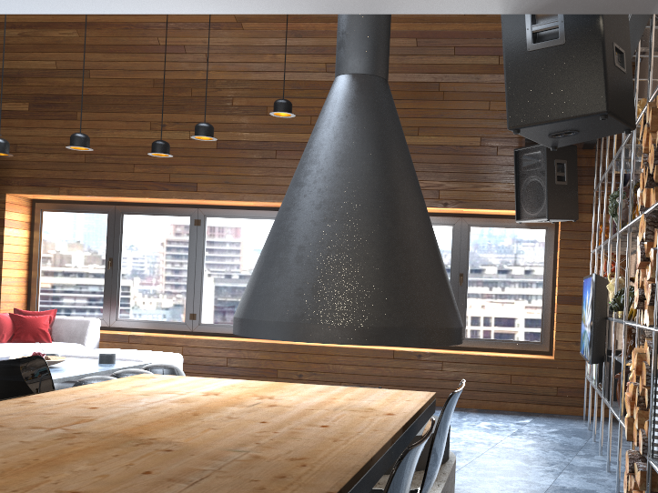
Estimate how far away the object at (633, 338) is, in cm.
508.5
